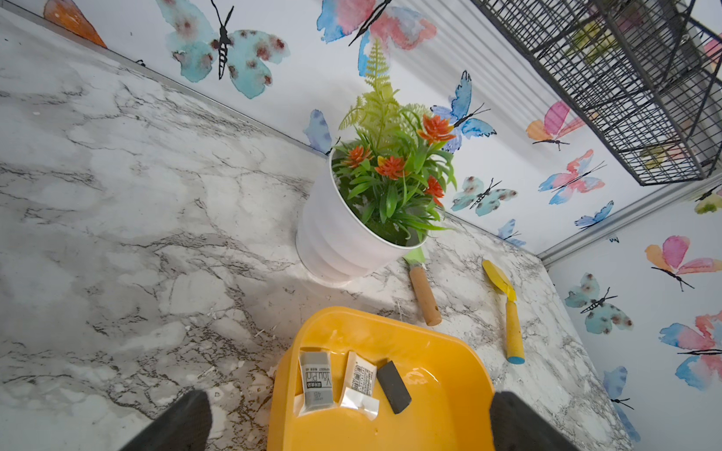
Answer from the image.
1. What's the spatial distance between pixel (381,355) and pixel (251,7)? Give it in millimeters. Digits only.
414
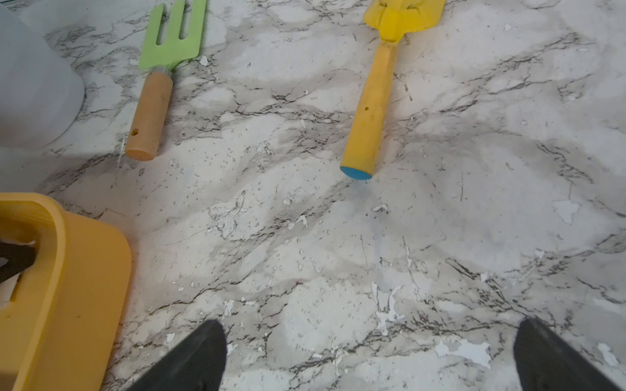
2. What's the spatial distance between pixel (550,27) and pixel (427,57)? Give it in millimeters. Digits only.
102
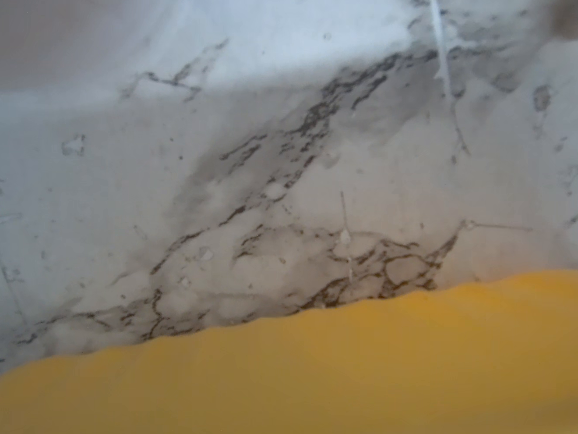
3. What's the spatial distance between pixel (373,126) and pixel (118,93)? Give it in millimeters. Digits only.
79
